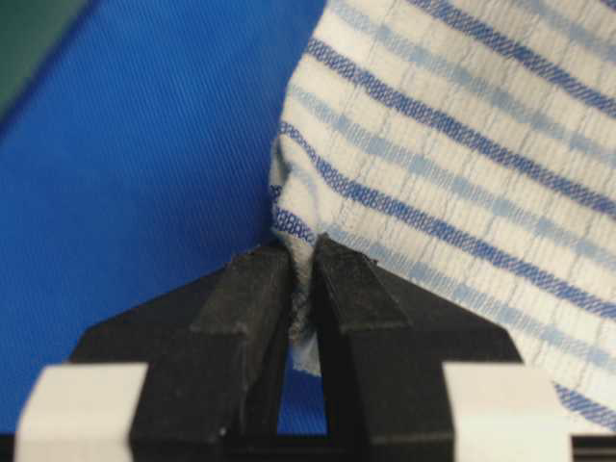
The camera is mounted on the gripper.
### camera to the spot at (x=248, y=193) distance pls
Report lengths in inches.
Close to 6 inches.

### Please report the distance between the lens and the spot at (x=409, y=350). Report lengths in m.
0.08 metres.

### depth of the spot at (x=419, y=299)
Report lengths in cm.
I'd estimate 10 centimetres.

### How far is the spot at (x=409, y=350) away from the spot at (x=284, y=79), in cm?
About 10 centimetres, straight-line.

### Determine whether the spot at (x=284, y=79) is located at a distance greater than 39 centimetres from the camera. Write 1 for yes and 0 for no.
0

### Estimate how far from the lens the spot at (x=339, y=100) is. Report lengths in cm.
It's 15 centimetres away.

